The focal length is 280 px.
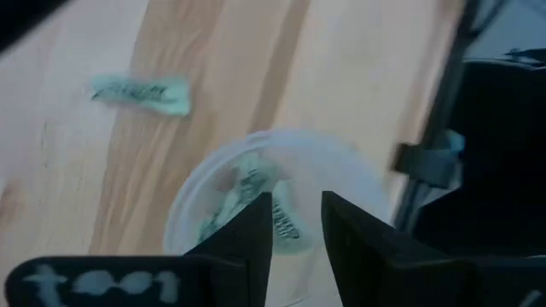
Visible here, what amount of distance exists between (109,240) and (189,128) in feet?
0.307

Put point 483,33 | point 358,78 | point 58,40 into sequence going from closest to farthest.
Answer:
point 58,40 < point 358,78 < point 483,33

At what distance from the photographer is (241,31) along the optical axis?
198mm

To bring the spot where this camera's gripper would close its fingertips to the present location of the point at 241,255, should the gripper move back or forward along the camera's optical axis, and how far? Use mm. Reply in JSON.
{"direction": "back", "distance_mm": 50}

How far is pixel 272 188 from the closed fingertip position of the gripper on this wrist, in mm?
101

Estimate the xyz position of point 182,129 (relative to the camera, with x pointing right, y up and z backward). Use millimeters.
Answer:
(-65, 19, -193)

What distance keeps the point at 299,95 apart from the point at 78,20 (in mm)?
153

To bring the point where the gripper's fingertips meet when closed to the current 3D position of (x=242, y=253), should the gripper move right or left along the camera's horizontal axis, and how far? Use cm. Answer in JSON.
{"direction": "left", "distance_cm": 1.7}

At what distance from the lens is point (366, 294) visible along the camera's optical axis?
68 millimetres

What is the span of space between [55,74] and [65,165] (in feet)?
0.188

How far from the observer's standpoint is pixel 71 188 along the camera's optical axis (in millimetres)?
179

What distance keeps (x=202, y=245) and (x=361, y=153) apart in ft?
0.612

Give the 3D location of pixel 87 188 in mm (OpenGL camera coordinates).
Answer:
(-124, -21, -181)

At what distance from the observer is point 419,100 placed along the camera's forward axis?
0.780 ft

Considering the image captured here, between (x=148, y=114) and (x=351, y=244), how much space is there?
6.41 inches

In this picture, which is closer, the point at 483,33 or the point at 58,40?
the point at 58,40

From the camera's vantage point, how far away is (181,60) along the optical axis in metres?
0.190

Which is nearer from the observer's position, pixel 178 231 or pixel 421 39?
pixel 178 231

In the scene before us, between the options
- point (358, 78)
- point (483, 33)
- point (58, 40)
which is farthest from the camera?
point (483, 33)

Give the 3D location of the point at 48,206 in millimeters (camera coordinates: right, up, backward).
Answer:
(-146, -32, -176)

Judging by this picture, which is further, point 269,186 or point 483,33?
point 483,33

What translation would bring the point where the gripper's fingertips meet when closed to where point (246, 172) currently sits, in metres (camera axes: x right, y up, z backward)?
(-0.031, 0.007, -0.095)

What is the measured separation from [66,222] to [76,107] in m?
0.075

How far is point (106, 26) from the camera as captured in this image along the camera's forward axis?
177mm

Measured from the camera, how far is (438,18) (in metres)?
0.237

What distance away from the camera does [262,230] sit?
7.8cm

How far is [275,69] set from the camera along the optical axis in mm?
206
